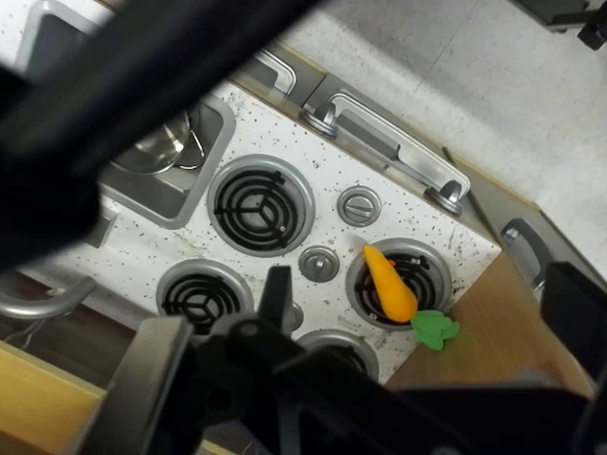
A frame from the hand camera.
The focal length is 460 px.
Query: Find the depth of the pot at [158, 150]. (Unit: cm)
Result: 62.1 cm
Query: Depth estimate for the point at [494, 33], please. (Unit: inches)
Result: 39.8 in
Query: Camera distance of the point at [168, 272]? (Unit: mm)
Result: 647 mm
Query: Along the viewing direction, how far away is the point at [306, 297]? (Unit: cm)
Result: 62.9 cm
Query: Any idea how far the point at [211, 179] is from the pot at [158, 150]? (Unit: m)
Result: 0.083 m
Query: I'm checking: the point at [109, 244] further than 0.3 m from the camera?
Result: yep
